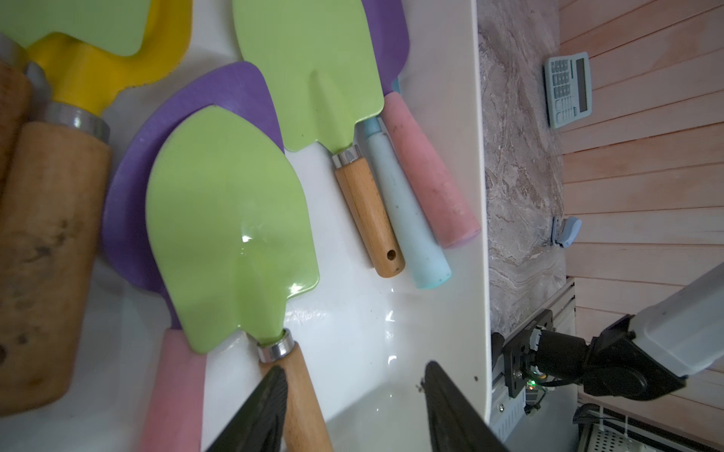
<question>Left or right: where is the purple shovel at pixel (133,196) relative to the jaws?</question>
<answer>left</answer>
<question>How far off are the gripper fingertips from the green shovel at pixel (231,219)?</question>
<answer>around 8.0cm</answer>
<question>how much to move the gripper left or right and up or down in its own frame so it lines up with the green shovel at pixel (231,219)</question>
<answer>left: 5.6cm / up: 4.1cm</answer>
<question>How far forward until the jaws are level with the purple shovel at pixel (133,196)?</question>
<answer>around 2.8cm</answer>
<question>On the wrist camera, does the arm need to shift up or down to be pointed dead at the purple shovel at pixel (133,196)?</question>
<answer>up</answer>
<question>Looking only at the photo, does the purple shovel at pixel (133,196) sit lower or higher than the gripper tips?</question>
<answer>higher</answer>
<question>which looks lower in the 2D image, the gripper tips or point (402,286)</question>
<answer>the gripper tips</answer>
